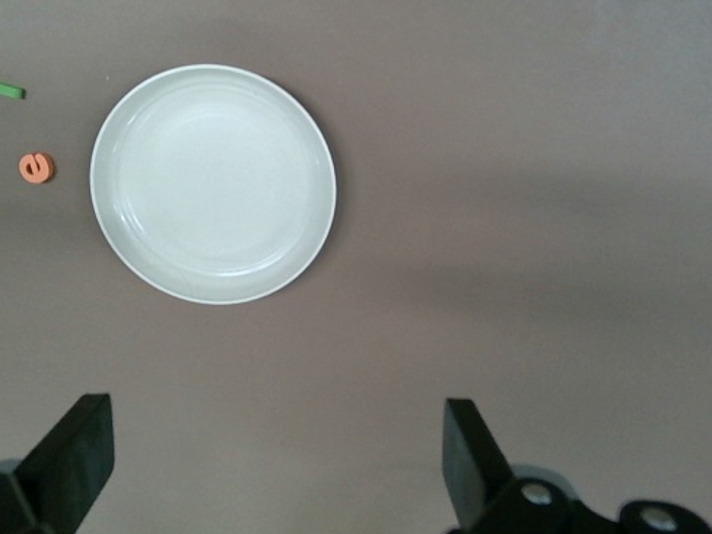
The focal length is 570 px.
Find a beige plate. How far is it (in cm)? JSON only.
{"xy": [213, 186], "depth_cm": 47.5}
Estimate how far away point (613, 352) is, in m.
0.508
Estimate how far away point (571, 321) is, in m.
0.502
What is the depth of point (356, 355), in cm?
51.9
